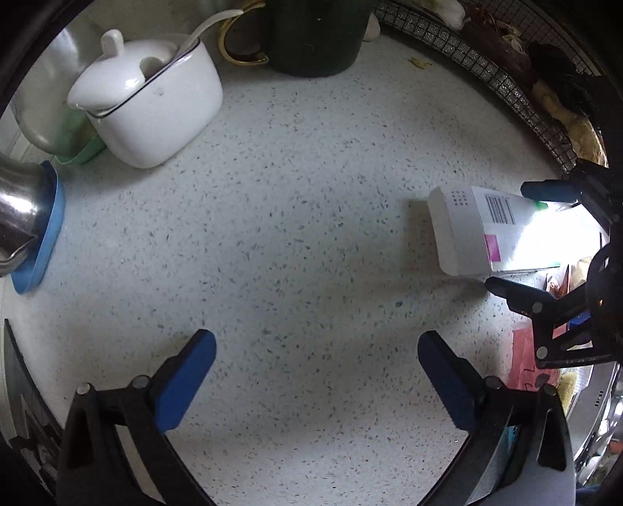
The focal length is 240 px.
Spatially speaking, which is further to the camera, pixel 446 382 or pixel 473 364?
pixel 473 364

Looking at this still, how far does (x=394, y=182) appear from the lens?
5.33 inches

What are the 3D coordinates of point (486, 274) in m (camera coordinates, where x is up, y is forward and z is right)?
(-0.009, 0.109, 0.098)

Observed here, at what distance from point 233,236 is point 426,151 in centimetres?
14.2

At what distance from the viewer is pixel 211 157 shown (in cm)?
12.7

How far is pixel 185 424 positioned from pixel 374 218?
0.169 metres

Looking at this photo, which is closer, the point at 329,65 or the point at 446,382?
the point at 446,382

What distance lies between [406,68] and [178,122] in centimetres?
20.7

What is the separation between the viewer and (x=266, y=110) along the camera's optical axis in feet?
0.447

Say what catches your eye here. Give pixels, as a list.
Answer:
- gold handle (224, 44)
- shiny steel vessel (15, 217)
- flat blue mat (46, 233)

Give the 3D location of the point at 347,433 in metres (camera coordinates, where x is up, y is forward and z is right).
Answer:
(-0.101, 0.108, 0.018)

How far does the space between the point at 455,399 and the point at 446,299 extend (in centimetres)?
7.4

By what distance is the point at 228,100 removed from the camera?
0.444 ft

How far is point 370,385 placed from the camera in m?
0.115

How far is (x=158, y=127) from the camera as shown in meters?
0.089

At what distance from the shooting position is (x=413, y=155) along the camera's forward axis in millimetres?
141

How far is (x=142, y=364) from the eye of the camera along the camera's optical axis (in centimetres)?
10.3
